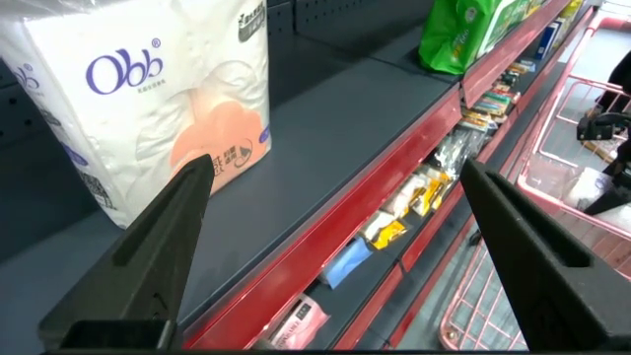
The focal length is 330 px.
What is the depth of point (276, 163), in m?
0.33
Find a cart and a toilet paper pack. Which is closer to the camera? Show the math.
Cart: at (478, 324), depth ≈ 106.8 cm
Toilet paper pack: at (139, 70), depth ≈ 18.3 cm
Depths: 18.3 < 106.8
Closer to the camera: toilet paper pack
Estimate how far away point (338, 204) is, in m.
0.30
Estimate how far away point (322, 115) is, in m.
0.39
